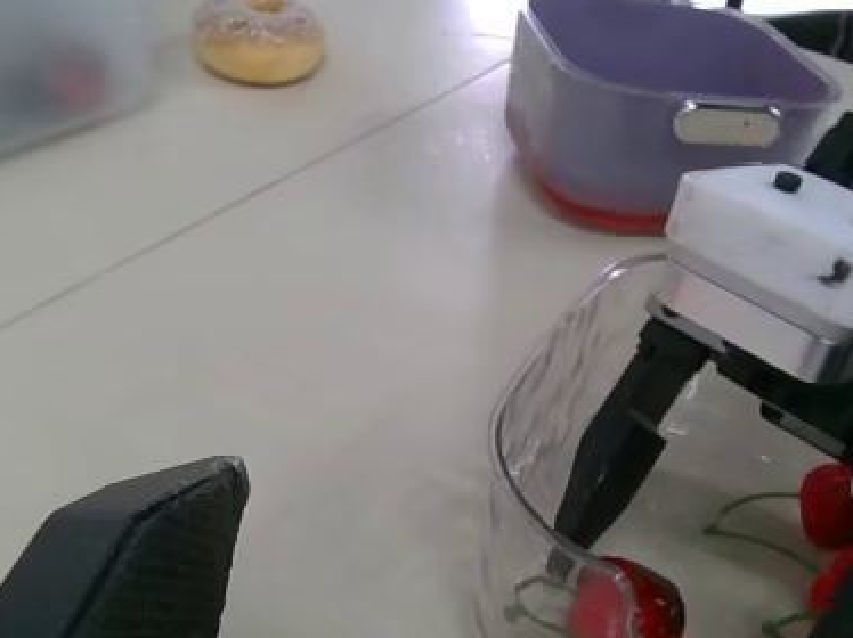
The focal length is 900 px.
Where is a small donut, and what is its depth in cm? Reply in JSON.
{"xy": [258, 37], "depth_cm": 51.1}
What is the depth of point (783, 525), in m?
0.297
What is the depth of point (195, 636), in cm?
8.2
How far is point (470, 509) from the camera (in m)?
0.283
